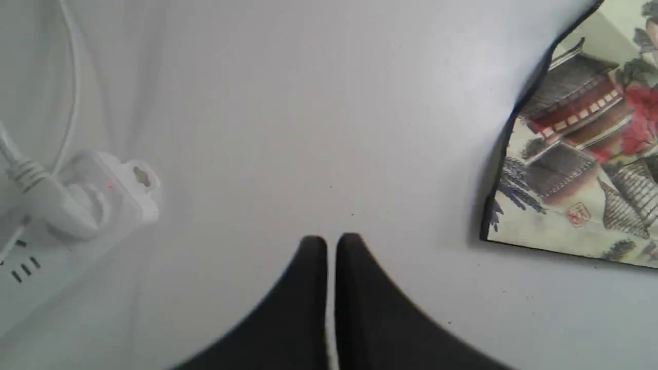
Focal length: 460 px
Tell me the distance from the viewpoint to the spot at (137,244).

30.5 centimetres

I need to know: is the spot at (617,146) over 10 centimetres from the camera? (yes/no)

Yes

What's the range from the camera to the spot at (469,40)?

33.0 centimetres

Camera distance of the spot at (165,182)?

30.9 centimetres

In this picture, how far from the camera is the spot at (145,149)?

31.0 centimetres

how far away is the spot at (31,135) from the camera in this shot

30.6 centimetres

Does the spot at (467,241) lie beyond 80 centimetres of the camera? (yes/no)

No

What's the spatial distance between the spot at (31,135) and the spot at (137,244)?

10.0 centimetres

